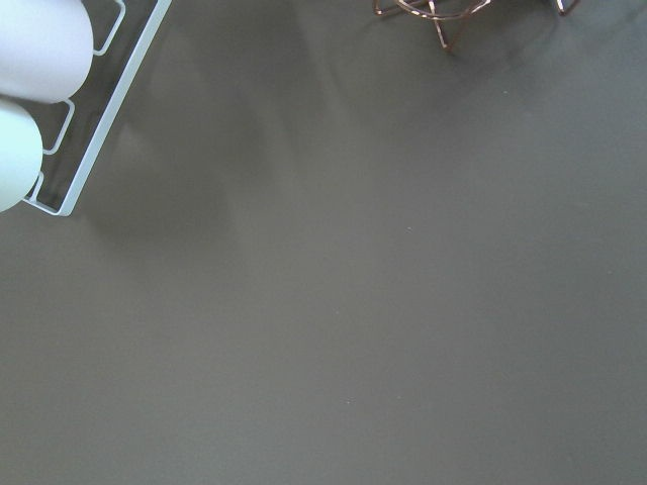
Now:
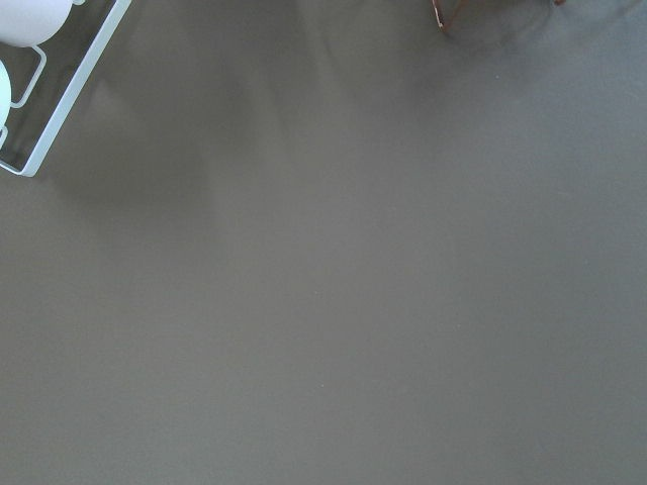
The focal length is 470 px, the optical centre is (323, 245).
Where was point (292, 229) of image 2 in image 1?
[310, 253]
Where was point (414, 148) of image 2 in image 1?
[425, 167]
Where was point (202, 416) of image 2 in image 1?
[233, 436]
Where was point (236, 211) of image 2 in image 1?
[255, 239]
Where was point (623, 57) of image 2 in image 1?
[635, 62]
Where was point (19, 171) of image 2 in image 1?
[56, 211]
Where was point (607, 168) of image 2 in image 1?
[624, 176]
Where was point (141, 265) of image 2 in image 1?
[169, 294]
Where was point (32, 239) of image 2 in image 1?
[71, 274]
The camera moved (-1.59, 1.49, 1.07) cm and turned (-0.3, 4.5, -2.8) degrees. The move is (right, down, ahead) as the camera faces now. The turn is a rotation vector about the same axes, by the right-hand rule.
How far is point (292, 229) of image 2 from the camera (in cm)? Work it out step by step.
Match in image 1: (310, 253)
Lens distortion: small
With the camera's turn undone = (310, 253) rotated by (0.3, -4.5, 2.8) degrees = (273, 249)
Parallax in y = 249 - 229 = 20 px
Pixels from centre = 249 - 245 = 4 px
Depth = (focal length * move down - pixels from centre * move ahead) / parallax = (470 * 1.49 - 4 * 1.07) / 20 = (700.3 - 4.28) / 20 = 696.02 / 20 = 34.8 cm
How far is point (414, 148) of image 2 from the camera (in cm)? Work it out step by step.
Match in image 1: (425, 167)
Lens distortion: small
With the camera's turn undone = (425, 167) rotated by (0.3, -4.5, 2.8) degrees = (391, 170)
Parallax in x = 391 - 414 = -23 px
Pixels from centre = 391 - 323 = 68 px
Depth = (focal length * move right - pixels from centre * move ahead) / parallax = (470 * (-1.59) - 68 * 1.07) / (-23) = (-747.3 - 72.76) / (-23) = -820.06 / (-23) = 35.7 cm
